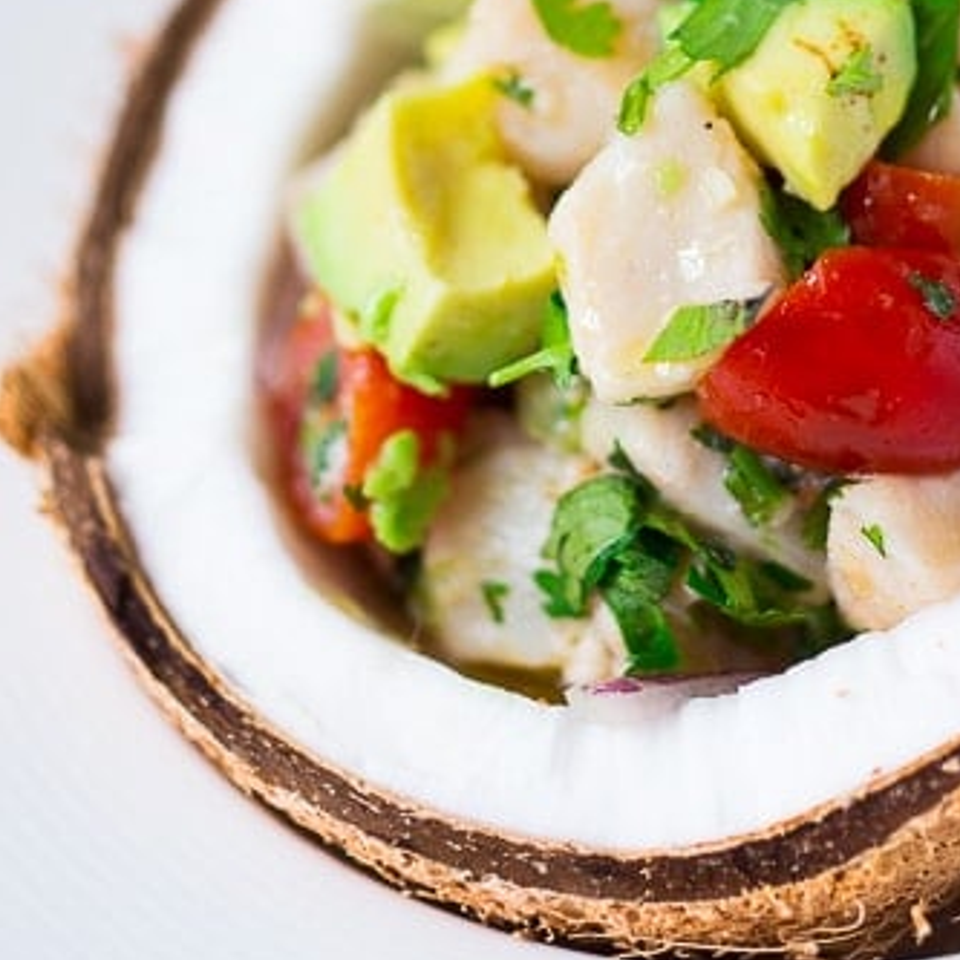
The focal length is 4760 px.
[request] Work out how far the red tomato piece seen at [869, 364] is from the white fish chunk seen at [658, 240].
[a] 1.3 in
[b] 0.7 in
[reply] b
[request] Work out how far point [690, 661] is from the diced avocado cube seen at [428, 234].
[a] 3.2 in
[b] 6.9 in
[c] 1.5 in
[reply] c
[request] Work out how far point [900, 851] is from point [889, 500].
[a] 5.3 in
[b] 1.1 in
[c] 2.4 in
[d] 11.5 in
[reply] b
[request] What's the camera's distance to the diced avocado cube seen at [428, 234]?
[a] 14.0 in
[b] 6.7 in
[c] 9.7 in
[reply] a
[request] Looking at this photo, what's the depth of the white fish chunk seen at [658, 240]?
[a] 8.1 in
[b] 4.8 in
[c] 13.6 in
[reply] c
